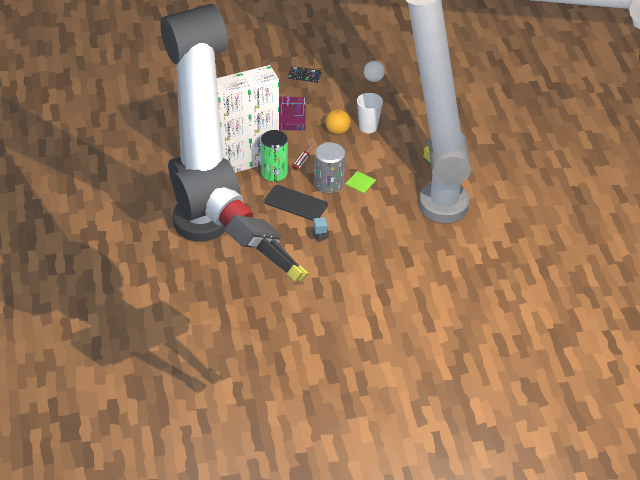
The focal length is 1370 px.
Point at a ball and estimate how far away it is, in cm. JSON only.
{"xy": [374, 71], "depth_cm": 367.3}
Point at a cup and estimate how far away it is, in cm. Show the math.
Position in the image: (369, 111)
Opposite edges: (370, 93), (370, 132)
Span in pixels = 132 - 93 = 39 px
Actual span ~ 10.1 cm
Distance from the camera = focal length * actual span / span in pixels = 1370 * 10.1 / 39 = 354.8 cm
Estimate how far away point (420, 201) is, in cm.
335.0
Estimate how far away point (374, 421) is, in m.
2.92
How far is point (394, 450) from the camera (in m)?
2.87
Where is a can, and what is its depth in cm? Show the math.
Position in the image: (329, 167)
Opposite edges: (328, 192), (330, 142)
Span in pixels = sqrt((330 - 328)**2 + (192 - 142)**2) = 50 px
Actual span ~ 12.5 cm
Distance from the camera = focal length * actual span / span in pixels = 1370 * 12.5 / 50 = 342.5 cm
